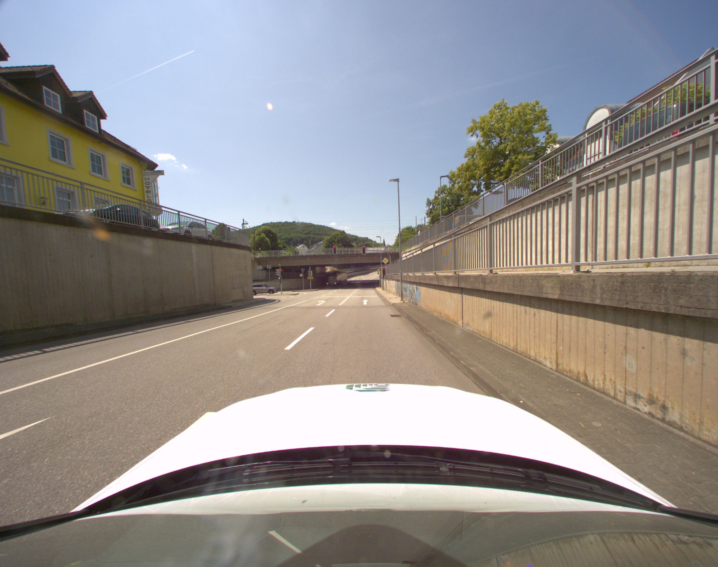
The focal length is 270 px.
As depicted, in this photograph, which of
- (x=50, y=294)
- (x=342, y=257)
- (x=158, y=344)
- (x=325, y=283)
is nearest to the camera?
(x=158, y=344)

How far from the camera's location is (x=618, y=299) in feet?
8.97

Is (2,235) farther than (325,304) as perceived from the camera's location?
No

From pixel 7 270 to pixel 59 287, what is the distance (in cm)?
136

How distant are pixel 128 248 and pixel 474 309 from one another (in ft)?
44.6

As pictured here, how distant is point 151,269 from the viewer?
12.4m

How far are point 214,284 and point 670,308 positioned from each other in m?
19.6

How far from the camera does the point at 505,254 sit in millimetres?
5285

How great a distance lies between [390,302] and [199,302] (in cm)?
1195

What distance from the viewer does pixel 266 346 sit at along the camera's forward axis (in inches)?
254

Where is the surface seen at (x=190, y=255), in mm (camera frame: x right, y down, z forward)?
(-9822, -1490, 15260)

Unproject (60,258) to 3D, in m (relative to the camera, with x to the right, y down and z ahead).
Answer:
(-9.86, -0.73, 8.72)

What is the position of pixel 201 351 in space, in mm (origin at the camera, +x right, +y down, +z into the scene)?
(-3671, 1561, 6072)

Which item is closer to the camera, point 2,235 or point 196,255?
point 2,235

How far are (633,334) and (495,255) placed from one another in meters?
3.16

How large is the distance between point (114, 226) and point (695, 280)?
1519 cm

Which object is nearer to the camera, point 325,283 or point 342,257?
point 342,257

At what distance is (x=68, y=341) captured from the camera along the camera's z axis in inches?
293

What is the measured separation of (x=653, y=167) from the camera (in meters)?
2.54

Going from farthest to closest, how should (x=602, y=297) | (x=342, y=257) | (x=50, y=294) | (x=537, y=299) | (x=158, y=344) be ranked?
(x=342, y=257) > (x=50, y=294) > (x=158, y=344) > (x=537, y=299) > (x=602, y=297)

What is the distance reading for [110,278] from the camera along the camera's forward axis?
10411mm

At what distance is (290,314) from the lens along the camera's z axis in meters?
13.3

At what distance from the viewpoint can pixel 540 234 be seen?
424 centimetres
